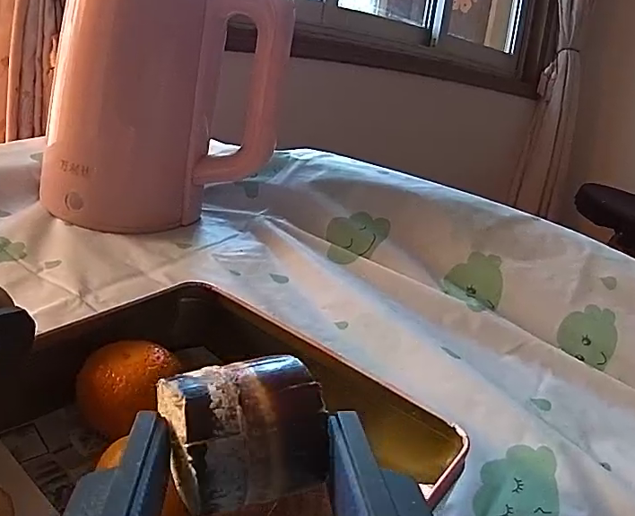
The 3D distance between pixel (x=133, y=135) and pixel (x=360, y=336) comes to 0.215 metres.
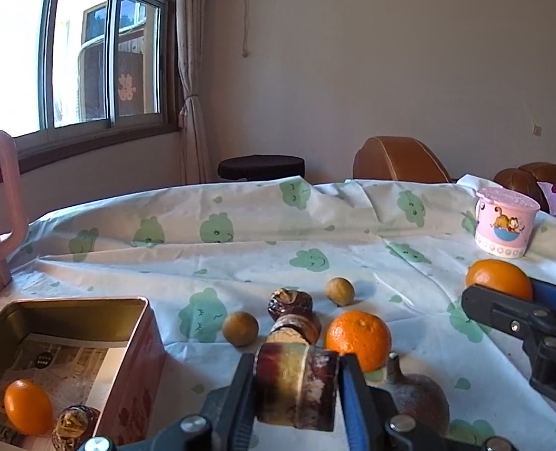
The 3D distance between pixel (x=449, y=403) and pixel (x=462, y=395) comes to 0.014 metres.
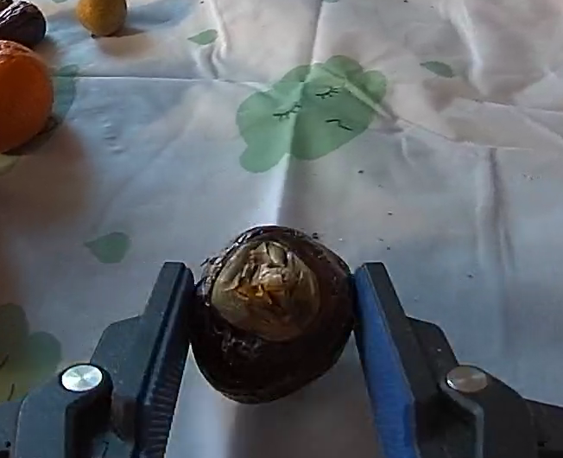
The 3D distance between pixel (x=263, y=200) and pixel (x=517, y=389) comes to 0.092 metres.
